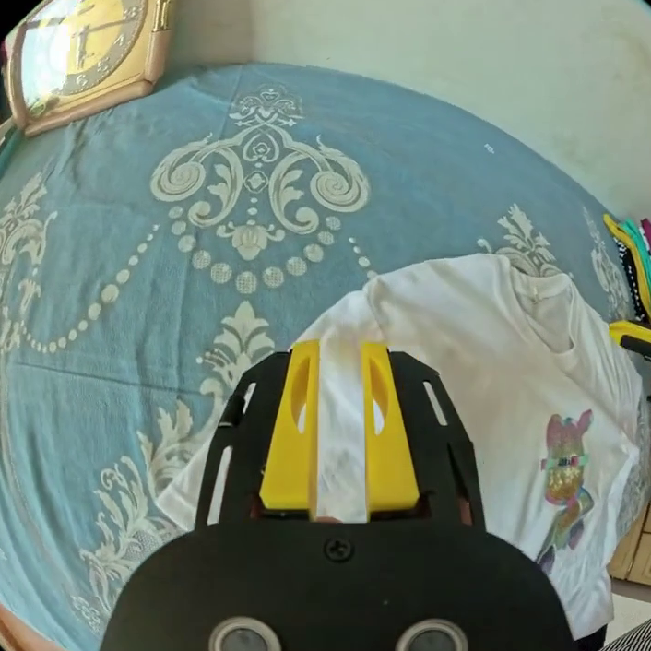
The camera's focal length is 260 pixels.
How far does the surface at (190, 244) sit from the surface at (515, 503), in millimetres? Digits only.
475
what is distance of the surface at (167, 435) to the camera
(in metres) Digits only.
0.187
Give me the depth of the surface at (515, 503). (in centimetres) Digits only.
21.2
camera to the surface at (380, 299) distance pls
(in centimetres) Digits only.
24.3
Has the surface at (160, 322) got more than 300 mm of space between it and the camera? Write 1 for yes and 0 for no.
0
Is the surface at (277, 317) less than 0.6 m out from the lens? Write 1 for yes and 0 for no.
1
